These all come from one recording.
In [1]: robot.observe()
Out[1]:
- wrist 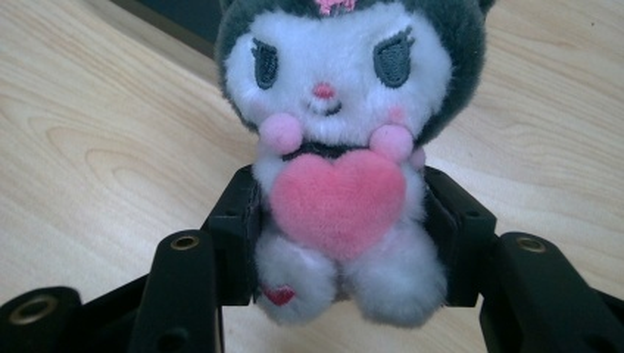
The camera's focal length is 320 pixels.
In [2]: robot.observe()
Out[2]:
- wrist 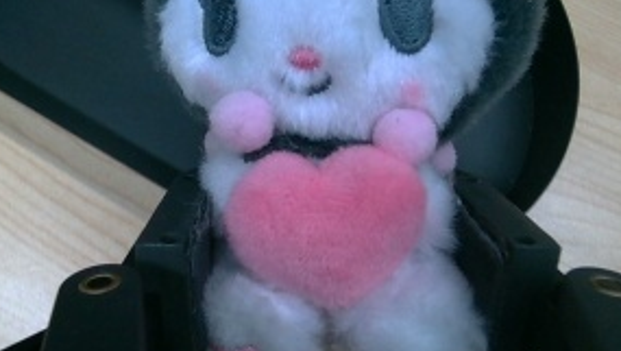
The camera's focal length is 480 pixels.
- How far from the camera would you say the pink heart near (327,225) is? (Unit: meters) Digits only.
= 0.062
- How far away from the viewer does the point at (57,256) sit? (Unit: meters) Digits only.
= 0.178
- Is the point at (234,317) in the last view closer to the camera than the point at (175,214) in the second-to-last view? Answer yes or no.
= yes
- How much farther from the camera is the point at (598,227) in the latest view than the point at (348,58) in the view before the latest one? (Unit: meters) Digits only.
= 0.131
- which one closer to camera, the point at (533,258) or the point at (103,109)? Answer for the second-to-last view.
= point at (533,258)
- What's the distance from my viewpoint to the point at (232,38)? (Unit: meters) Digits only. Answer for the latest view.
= 0.071
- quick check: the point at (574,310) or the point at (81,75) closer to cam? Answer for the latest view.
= point at (574,310)
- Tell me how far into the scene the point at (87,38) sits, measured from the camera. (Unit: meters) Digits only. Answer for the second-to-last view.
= 0.211
